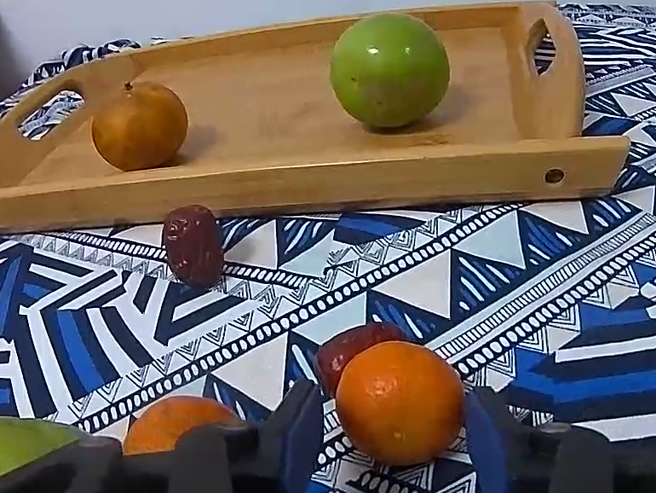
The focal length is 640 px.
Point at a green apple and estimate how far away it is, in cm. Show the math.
Pixel: (388, 66)
Edges: (330, 71), (449, 71)
Size in the image = 449 - 330 = 119 px
Physical size: about 5.8 cm
Depth = focal length * physical size / size in the image = 640 * 5.8 / 119 = 31.2 cm
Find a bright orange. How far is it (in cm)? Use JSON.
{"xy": [398, 397], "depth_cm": 14.1}
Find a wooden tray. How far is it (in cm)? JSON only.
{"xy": [270, 136], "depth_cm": 34.2}
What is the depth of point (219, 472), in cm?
8.1
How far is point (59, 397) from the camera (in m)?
0.215
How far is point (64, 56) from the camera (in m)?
0.730
